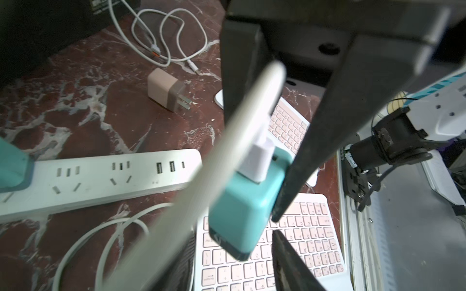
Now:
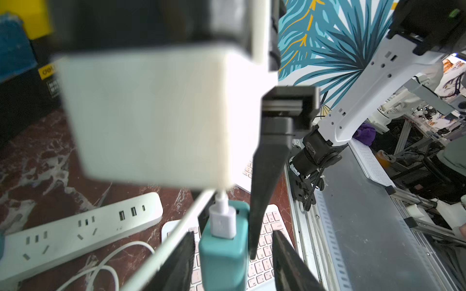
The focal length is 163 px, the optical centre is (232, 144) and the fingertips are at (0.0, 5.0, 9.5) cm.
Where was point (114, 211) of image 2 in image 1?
[151, 160]
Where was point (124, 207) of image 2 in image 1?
[162, 159]
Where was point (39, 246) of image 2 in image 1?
[71, 182]
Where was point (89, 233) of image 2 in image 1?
[123, 180]
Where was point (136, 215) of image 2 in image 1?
[174, 171]
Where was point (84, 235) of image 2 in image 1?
[117, 180]
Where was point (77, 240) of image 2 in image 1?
[110, 184]
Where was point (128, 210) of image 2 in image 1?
[166, 163]
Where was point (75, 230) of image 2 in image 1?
[108, 172]
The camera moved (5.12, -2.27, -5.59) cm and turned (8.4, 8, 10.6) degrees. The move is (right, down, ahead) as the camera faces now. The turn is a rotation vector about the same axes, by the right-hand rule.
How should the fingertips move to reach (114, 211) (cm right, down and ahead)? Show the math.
Same point in image 1: (151, 160)
Lens distortion: small, but non-square pixels can throw off triangulation
Depth ≈ 22.2 cm
Right of the camera ≈ -16.0 cm
Down from the camera ≈ 8.4 cm
From the fingertips = (right, down, depth) - fingertips = (-16.0, 8.4, 22.2) - (0.0, 5.0, 9.5) = (-16.0, 3.4, 12.7) cm
Would closing now pinch that exact spot? no
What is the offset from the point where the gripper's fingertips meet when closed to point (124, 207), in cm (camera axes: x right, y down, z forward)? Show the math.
Same point in image 1: (162, 159)
Lens distortion: small
With the camera's turn undone = (162, 159) rotated by (-8.4, -8, -10.6) degrees = (137, 202)
Disparity in x = 137 - 124 = 13 px
Pixels from centre = 137 - 232 = -95 px
Depth = (focal length × move right - pixels from centre × move ahead) / disparity = (163 × 5.12 - (-95) × (-5.59)) / 13 = (834.56 - 531.05) / 13 = 303.51 / 13 = 23.3 cm
Right of the camera ≈ -15.4 cm
Down from the camera ≈ 8.4 cm
From the fingertips = (right, down, depth) - fingertips = (-15.4, 8.4, 23.3) - (0.0, 5.0, 9.5) = (-15.4, 3.4, 13.8) cm
Would closing now pinch that exact spot? no
